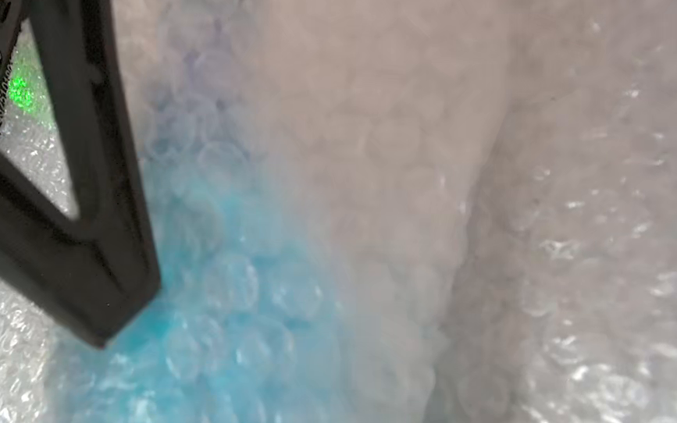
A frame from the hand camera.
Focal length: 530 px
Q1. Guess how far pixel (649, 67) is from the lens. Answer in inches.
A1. From the lens, pixel (649, 67) is about 5.4in away.

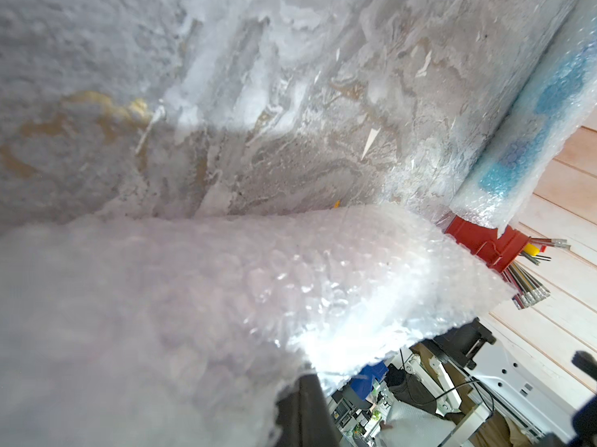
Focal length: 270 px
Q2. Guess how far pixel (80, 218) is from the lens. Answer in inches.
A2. From the lens, pixel (80, 218) is about 3.1in away.

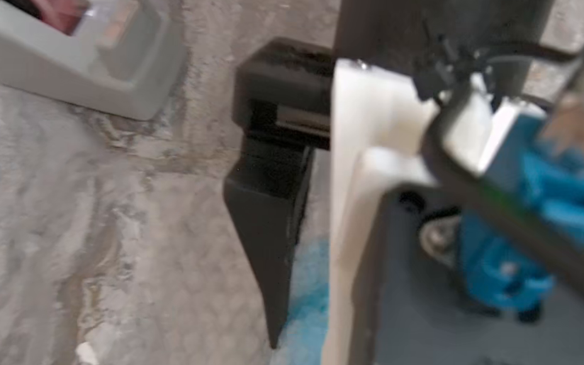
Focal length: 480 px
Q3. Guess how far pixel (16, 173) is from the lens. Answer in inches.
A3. From the lens, pixel (16, 173) is about 11.0in away.

